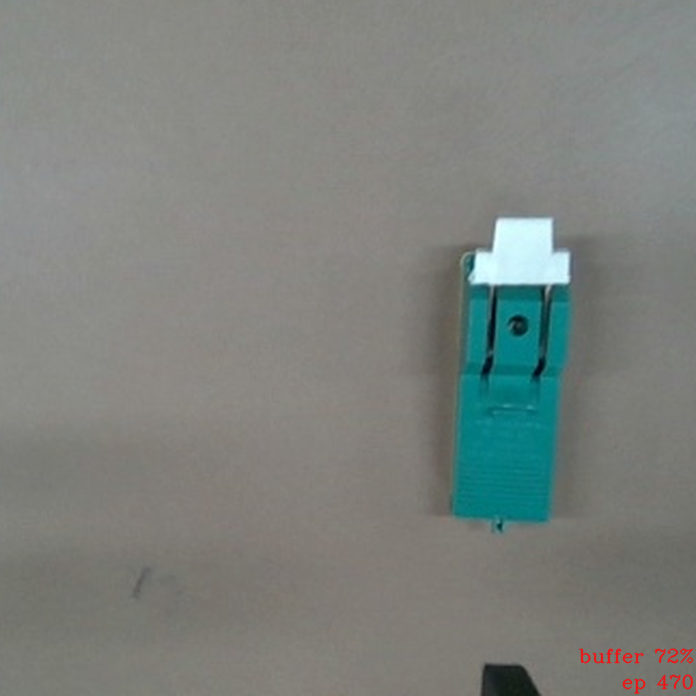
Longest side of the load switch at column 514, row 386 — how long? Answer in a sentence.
In the real world, the longest dimension of the load switch at column 514, row 386 is about 5.3 inches.
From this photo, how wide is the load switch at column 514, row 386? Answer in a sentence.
To grasp the load switch at column 514, row 386, the gripper must open about 1.8 inches.
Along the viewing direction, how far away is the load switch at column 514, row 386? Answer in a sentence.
The camera's distance to the load switch at column 514, row 386 comes out to 14.3 inches.
